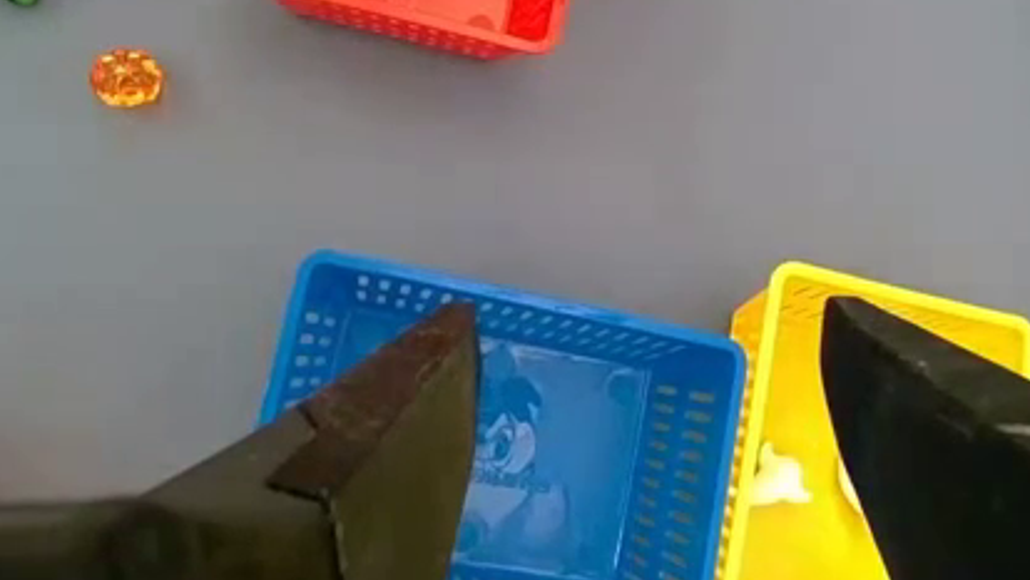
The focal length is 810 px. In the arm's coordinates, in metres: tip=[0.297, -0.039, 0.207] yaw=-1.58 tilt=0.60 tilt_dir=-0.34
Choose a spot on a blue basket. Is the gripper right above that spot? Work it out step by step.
Blue basket: at (501, 304)
Where the gripper would land: (478, 368)
Offset right in the picture: about 0.002 m
Offset up in the picture: about 0.020 m
Picture right, in the arm's axes = (cos(yaw), sin(yaw)) = (cos(-1.58), sin(-1.58)) = (-0.009, -1.000)
Picture up, in the arm's axes = (-sin(yaw), cos(yaw)) = (1.000, -0.009)
Move = offset right * picture right + offset up * picture up = 0.002 * (-0.009, -1.000) + 0.020 * (1.000, -0.009) = (0.020, -0.002) m
New position = tip + move = (0.297, -0.039) + (0.020, -0.002) = (0.317, -0.041) m
Distance to move = sqrt(0.020^2 + (-0.002)^2) = 0.02010 m
Lined up (within 0.02 m)? 0.02010 >= 0.02, so no
